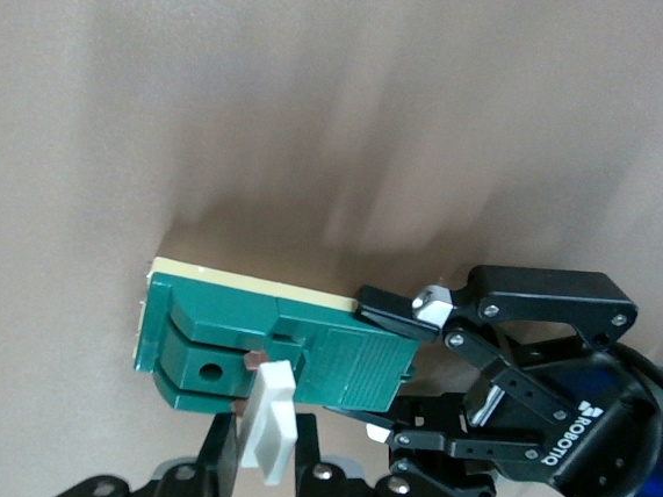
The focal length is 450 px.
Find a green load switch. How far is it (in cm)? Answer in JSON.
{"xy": [207, 316], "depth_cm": 16.3}
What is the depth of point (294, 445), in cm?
13.7
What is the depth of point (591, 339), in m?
0.18
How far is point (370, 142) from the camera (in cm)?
18.2
